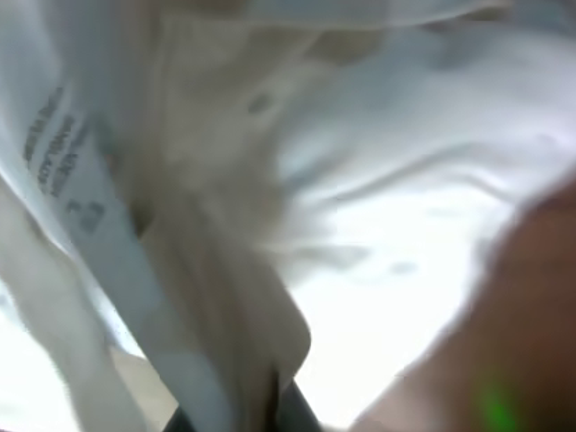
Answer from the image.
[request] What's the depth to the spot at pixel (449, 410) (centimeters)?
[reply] approx. 20.6 cm
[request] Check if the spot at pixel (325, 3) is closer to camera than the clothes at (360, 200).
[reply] yes
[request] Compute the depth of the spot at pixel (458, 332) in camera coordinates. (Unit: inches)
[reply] approx. 7.1 in
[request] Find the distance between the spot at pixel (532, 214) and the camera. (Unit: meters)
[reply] approx. 0.151 m
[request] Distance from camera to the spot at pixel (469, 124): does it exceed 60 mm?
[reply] yes
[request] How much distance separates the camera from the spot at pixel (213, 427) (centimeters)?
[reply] approx. 6.2 cm
